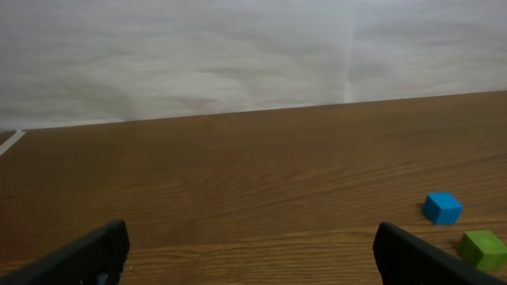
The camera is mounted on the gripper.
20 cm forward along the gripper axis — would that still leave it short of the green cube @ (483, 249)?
no
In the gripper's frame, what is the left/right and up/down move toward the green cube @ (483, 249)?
Move the gripper 222 mm to the right and 129 mm down.
